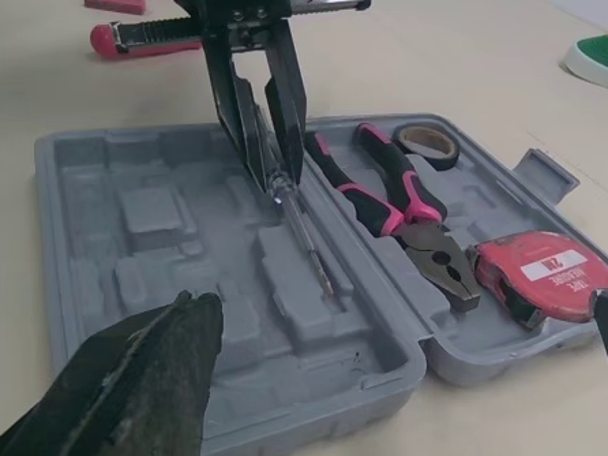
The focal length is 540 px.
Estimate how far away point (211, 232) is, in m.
0.236
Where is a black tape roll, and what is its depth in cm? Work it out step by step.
Pixel: (424, 141)
Opposite edges: (398, 128), (457, 159)
Span in the image = √((457 - 398)² + (159 - 128)²) = 67 px
Actual span ≈ 4.3 cm
Distance = focal length × actual span / span in the image = 540 × 4.3 / 67 = 34.7 cm
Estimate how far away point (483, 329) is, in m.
0.224
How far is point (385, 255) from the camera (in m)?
0.229
